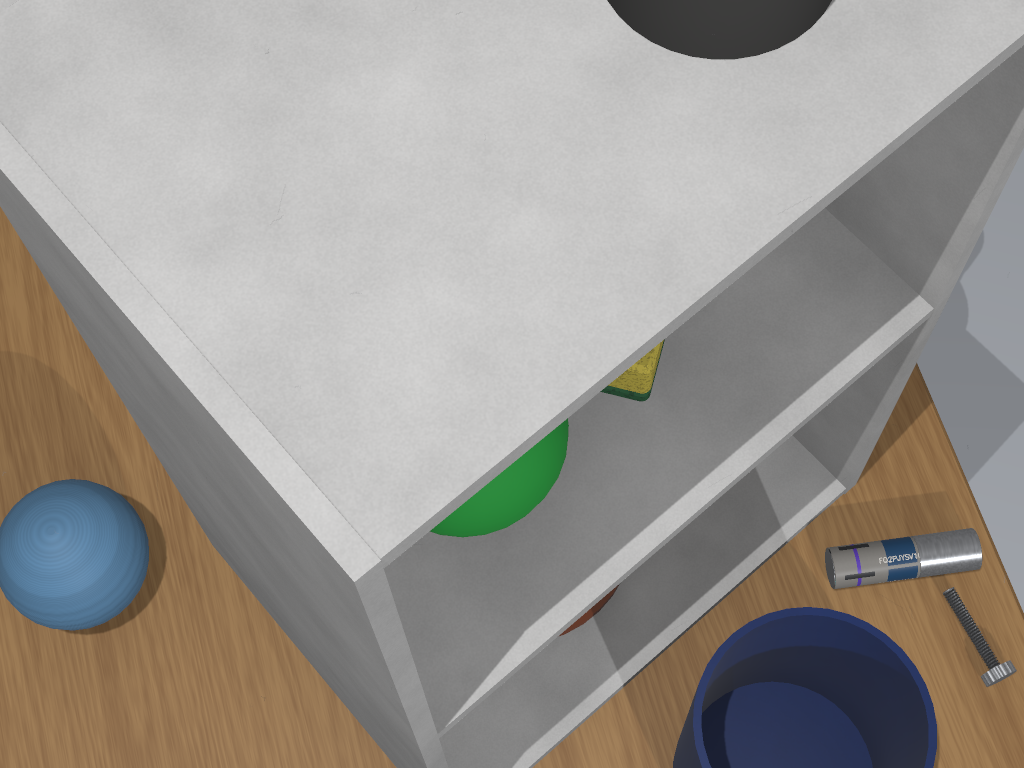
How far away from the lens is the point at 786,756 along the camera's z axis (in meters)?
0.695

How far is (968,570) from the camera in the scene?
72.0 centimetres

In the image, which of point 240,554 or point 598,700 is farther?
point 598,700

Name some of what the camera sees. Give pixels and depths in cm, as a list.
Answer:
- bolt [979, 641]: 70.7 cm

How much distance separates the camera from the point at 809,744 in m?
0.697

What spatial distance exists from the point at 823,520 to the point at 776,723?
0.314 ft

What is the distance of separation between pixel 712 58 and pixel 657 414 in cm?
18.6

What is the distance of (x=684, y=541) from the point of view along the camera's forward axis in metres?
0.730

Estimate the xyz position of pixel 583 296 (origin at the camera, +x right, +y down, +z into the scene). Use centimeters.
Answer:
(1.6, -1.9, 36.7)

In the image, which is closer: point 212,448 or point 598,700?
point 212,448

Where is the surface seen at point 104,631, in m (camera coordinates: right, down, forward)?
(-0.180, 0.109, 0.727)

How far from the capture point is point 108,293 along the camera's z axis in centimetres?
37.0

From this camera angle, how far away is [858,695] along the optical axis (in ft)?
2.198

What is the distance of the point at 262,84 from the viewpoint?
1.284 ft

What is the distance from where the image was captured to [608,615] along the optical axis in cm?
71.8

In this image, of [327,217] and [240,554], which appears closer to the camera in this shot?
[327,217]

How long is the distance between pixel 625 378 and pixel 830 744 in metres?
0.239

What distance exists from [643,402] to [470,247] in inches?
7.69
